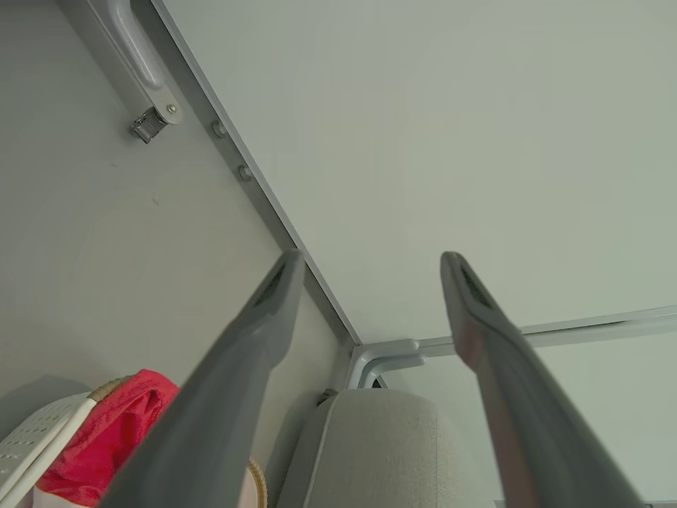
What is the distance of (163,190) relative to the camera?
564 mm

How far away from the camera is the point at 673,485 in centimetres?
105.4

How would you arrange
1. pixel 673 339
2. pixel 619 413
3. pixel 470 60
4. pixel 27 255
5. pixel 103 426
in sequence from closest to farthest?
pixel 103 426
pixel 27 255
pixel 470 60
pixel 673 339
pixel 619 413

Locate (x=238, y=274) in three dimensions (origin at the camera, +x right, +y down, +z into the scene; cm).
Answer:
(-18.8, 4.0, 67.9)

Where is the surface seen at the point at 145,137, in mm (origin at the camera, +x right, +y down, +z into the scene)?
(-286, -173, 524)

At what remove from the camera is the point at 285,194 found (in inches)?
29.85

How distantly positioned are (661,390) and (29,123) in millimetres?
1360

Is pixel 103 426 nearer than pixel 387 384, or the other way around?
pixel 103 426

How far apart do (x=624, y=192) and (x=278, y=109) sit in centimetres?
63.1

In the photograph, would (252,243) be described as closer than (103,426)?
No

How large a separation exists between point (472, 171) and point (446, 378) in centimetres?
65.4

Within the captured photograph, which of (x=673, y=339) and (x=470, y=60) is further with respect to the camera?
(x=673, y=339)

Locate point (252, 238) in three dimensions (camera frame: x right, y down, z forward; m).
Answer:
(-0.178, -0.033, 0.745)

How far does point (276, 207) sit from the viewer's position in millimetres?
758

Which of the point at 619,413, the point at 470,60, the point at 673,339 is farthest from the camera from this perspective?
the point at 619,413

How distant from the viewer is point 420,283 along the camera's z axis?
0.82 m

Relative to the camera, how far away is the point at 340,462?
0.61 metres

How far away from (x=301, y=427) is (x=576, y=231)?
71.1 cm

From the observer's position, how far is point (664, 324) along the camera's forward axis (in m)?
0.69

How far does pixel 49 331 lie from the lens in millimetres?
406

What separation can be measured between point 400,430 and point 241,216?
1.676 feet

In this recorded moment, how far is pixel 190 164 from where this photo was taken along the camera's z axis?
63.0 centimetres

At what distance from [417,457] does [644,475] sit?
3.606 feet
